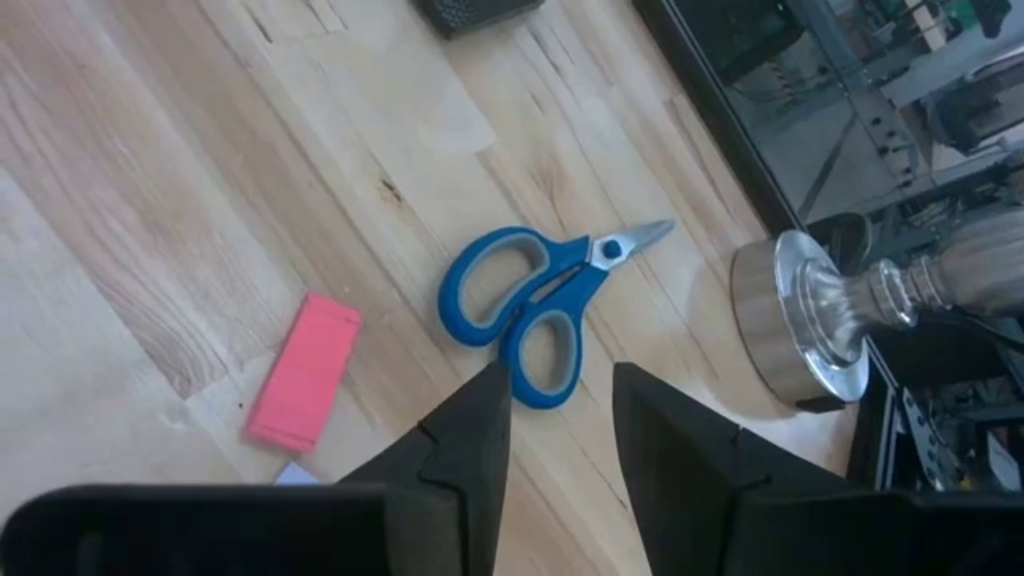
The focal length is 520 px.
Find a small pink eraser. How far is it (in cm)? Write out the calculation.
Location: (290, 413)
Edge pixels: (277, 441), (341, 306)
Span in pixels = √((341 − 277)² + (441 − 306)²) = 149 px
True span ≈ 4.6 cm
Distance = focal length × true span / span in pixels = 520 × 4.6 / 149 = 16.1 cm
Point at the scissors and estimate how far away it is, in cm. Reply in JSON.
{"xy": [588, 256], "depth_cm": 25.8}
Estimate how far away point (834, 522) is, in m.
0.043
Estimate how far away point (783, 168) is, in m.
2.984
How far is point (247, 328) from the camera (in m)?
0.159
